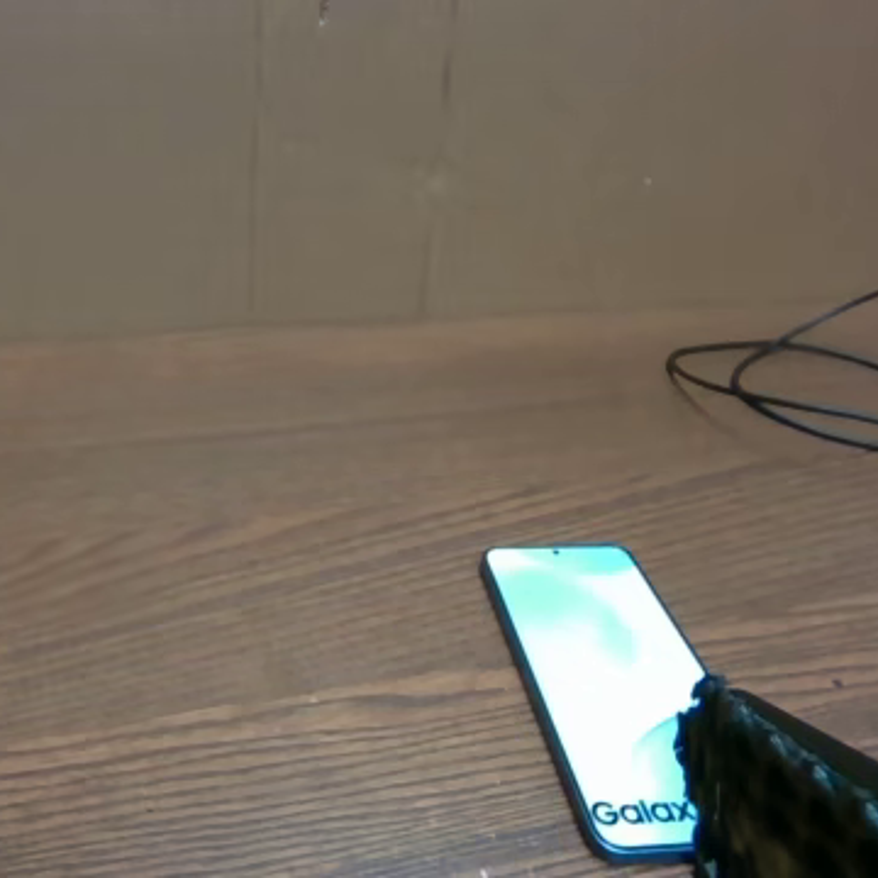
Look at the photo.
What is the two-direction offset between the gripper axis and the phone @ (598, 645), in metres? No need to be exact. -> Right: 0.12 metres and down: 0.15 metres
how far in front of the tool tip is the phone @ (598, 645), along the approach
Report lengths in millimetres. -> 191 millimetres
